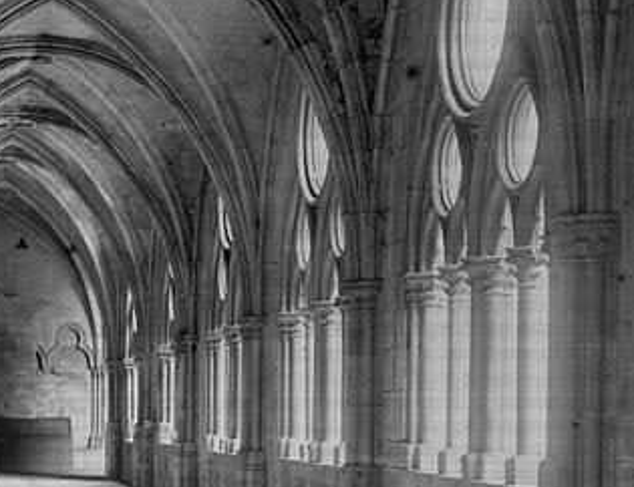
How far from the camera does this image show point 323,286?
69.4ft

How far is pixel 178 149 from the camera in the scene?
2920cm

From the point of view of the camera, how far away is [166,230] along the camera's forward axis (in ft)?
99.8

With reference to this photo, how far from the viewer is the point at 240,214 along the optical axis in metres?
23.6

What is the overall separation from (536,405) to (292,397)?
9029 millimetres

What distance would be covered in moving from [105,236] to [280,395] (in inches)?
657

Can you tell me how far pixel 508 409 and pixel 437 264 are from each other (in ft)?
6.56

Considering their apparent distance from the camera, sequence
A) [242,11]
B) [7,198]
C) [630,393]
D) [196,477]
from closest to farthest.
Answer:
[630,393] < [242,11] < [196,477] < [7,198]

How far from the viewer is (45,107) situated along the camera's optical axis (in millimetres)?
31623

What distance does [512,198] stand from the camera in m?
14.2

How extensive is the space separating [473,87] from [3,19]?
388 inches

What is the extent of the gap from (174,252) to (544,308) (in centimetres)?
1660

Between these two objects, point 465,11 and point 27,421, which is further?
point 27,421

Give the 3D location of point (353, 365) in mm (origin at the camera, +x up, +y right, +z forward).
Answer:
(-1194, 356, 17738)

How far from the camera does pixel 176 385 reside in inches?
1209

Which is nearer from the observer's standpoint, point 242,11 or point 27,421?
point 242,11

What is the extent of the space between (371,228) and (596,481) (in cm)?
616

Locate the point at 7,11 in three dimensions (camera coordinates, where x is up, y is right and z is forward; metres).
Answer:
(3.02, -4.03, 23.52)

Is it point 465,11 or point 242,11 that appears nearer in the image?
point 465,11

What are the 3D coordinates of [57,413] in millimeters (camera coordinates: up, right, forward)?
(-4588, -7005, 48975)

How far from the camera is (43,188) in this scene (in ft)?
134

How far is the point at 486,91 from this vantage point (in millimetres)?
15222

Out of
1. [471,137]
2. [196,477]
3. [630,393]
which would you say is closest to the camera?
[630,393]
